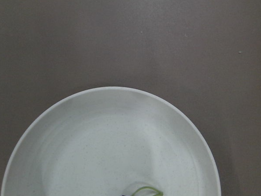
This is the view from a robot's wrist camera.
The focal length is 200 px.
The distance from the camera to the point at (155, 43) is 23.6 centimeters.
Of the point at (157, 108) and the point at (215, 46), nearest the camera position is the point at (157, 108).
The plate near (78, 139) is at a depth of 20.8 centimeters.
Along the camera's viewing axis, the point at (82, 55) is 22.9 centimeters out.
The point at (141, 52) is at a depth of 23.3 centimeters.
